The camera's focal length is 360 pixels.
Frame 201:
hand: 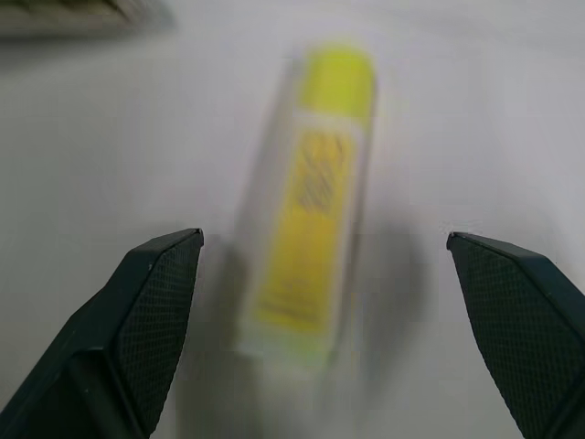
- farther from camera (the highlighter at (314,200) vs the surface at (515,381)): the highlighter at (314,200)
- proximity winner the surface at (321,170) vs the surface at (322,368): the surface at (322,368)
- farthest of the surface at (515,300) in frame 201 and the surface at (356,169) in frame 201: the surface at (356,169) in frame 201
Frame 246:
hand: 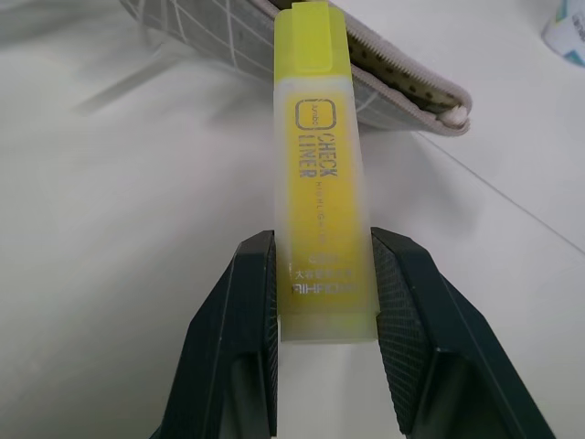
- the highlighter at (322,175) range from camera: 3.8 in
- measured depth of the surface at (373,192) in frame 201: 4.6 in
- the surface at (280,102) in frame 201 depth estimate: 5.2 in
